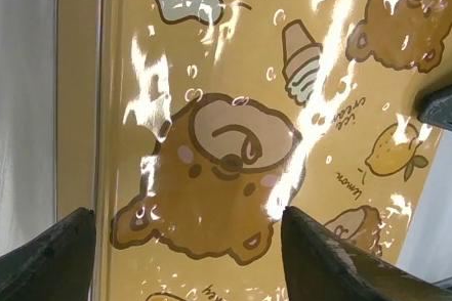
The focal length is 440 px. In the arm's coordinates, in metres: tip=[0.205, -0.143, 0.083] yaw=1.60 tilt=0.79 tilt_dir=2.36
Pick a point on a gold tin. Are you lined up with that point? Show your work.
Gold tin: pixel (265, 28)
Where the gripper would land if lowered straight down: (161, 196)
Gap right in the picture ≈ 0.040 m
Gap up in the picture ≈ 0.057 m
Picture right, in the arm's axes = (cos(yaw), sin(yaw)) = (cos(1.60), sin(1.60)) = (-0.029, 1.000)
Picture up, in the arm's axes = (-sin(yaw), cos(yaw)) = (-1.000, -0.029)
Move = gap right × picture right + gap up × picture up = 0.040 × (-0.029, 1.000) + 0.057 × (-1.000, -0.029) = (-0.058, 0.038) m
New position = tip + move = (0.205, -0.143) + (-0.058, 0.038) = (0.147, -0.105) m
Length of the move = √((-0.058)² + 0.038²) = 0.069 m
Lined up (within 0.02 m)? 0.069 ≥ 0.02, so no
